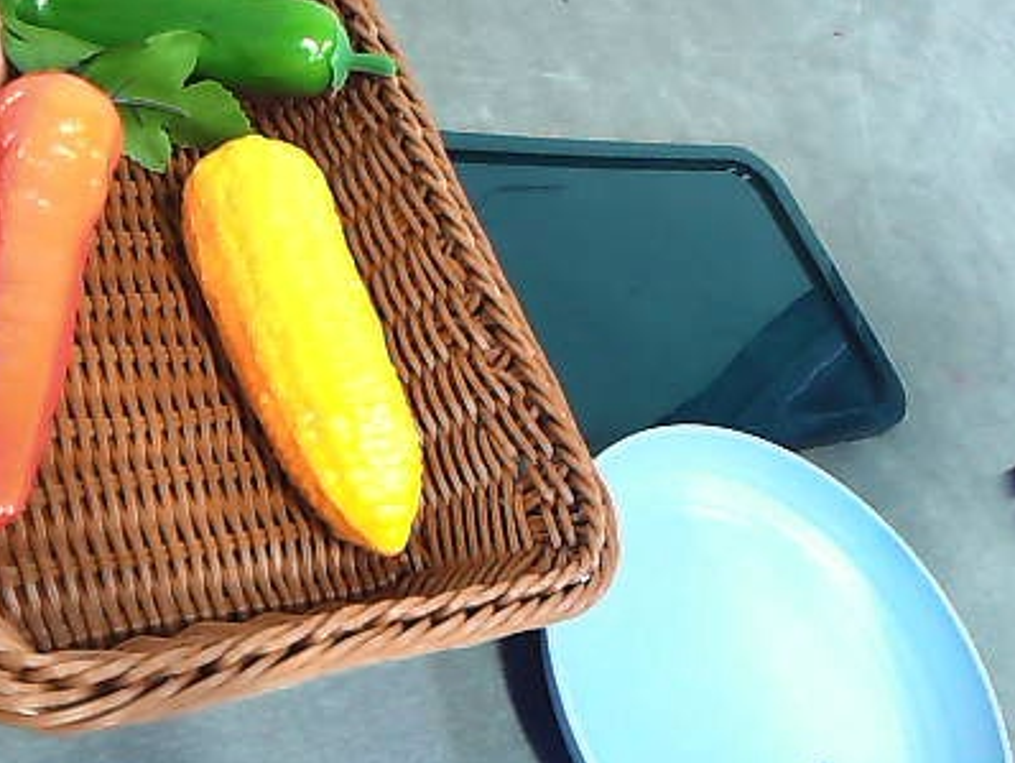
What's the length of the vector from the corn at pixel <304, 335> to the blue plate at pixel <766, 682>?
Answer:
approx. 216 mm
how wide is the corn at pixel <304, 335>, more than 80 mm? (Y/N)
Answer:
N
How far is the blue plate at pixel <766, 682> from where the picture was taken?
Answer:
approx. 424 mm
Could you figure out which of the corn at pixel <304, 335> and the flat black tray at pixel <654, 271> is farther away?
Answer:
the flat black tray
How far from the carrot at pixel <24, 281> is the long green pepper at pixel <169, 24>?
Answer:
approx. 119 mm
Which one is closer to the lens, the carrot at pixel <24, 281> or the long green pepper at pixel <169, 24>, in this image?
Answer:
the carrot
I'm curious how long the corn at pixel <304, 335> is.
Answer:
approx. 135 mm
